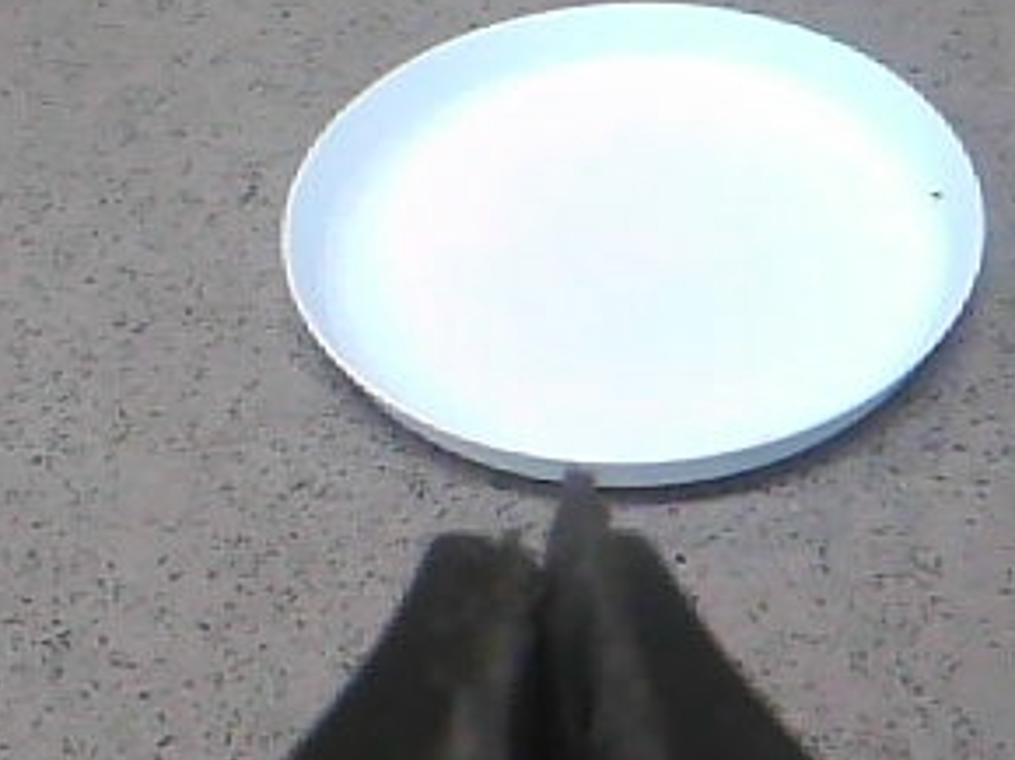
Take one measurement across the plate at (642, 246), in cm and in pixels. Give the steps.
Actual span ≈ 18.0 cm
Edges: (285, 245), (981, 245)
Span in the image = 981 - 285 = 696 px
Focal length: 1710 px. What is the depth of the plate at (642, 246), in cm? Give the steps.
Depth = focal length × actual span / span in the image = 1710 × 18.0 / 696 = 44.2 cm
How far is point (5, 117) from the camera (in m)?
0.528
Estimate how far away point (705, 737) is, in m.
0.091
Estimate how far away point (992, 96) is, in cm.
50.6
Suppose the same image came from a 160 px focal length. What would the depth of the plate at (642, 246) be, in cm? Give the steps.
Depth = focal length × actual span / span in the image = 160 × 18.0 / 696 = 4.1 cm
